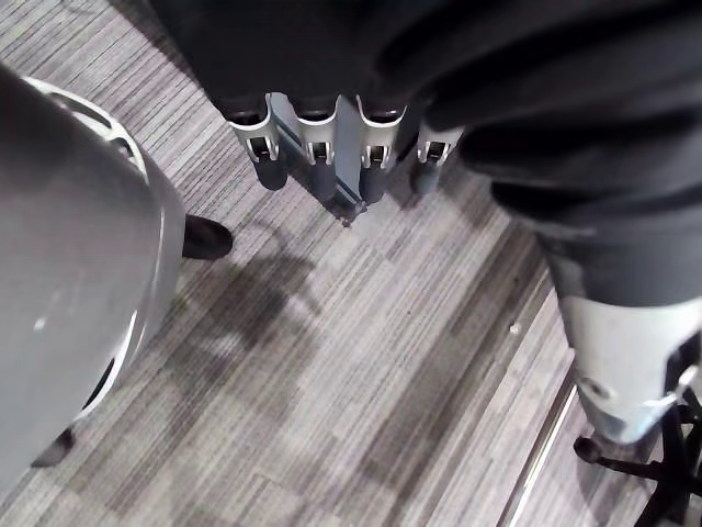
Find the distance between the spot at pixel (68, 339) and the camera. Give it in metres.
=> It's 0.166 m away.
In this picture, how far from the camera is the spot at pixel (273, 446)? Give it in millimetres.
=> The spot at pixel (273, 446) sits about 578 mm away.
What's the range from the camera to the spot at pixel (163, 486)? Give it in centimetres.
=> About 51.8 cm.
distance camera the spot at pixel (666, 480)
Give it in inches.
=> Its depth is about 35.2 in.
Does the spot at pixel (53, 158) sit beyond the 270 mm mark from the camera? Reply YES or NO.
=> NO
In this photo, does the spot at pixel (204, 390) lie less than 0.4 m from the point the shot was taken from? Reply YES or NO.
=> NO
